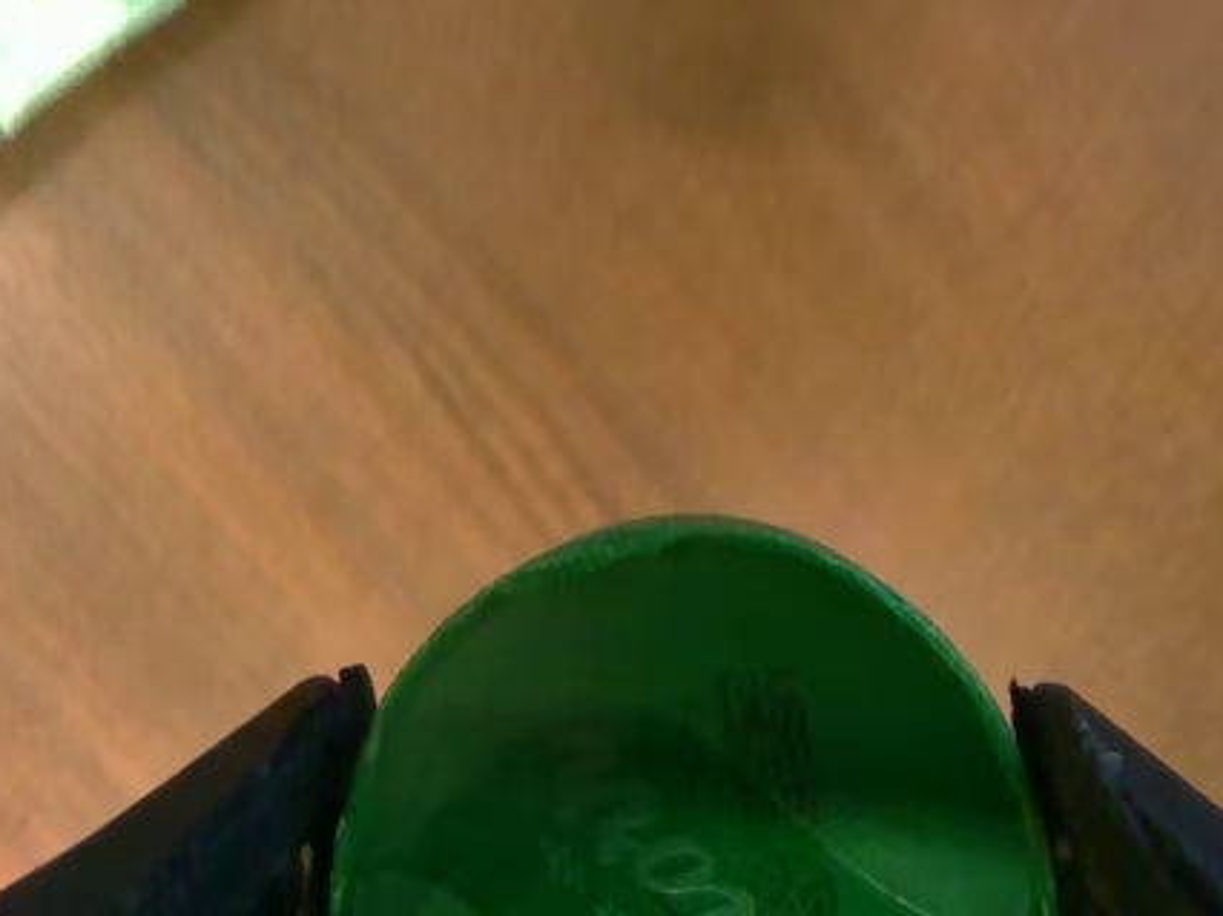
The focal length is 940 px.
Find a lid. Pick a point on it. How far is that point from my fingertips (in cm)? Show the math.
Where the fingertips would meet: at (667, 738), depth ≈ 9.5 cm
Lid: at (693, 733), depth ≈ 7.8 cm
Ahead = object depth - fingertip depth = 7.8 - 9.5 = -1.7 cm
Right of the fingertips ≈ 0.2 cm
Down from the fingertips ≈ -0.7 cm
Total distance = √(ahead² + right² + down²) = √((-1.7)² + 0.2² + (-0.7)²) = 1.8 cm
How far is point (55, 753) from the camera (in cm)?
31.9
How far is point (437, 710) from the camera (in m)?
0.08
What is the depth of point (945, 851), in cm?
7.9
